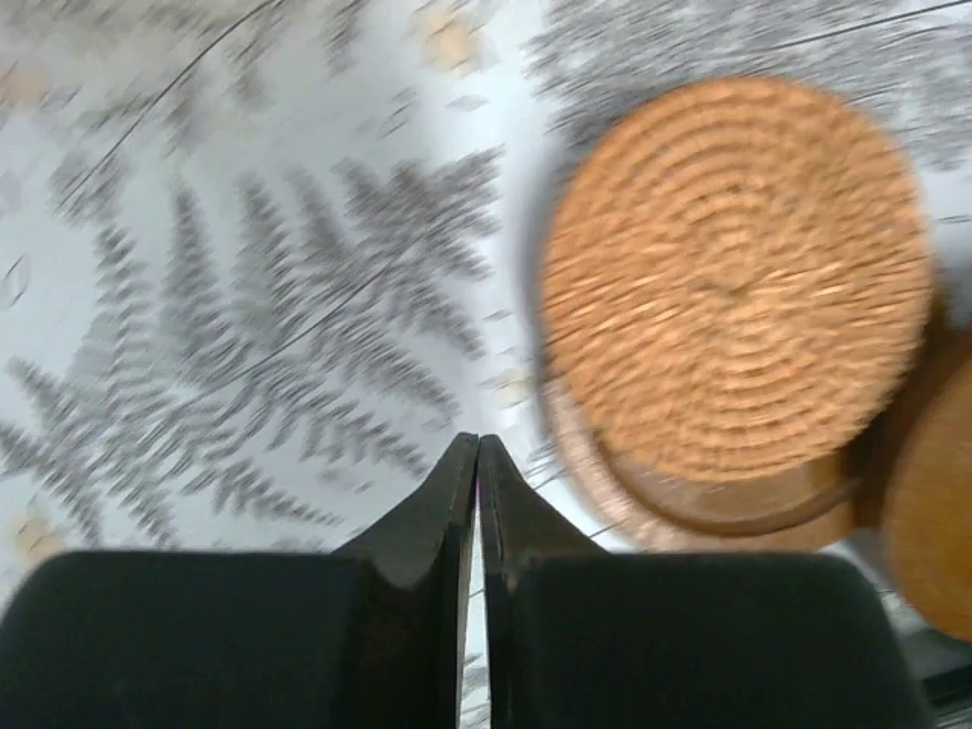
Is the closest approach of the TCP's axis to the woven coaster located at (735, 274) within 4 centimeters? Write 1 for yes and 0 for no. 0
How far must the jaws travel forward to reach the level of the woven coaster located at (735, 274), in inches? 1.1
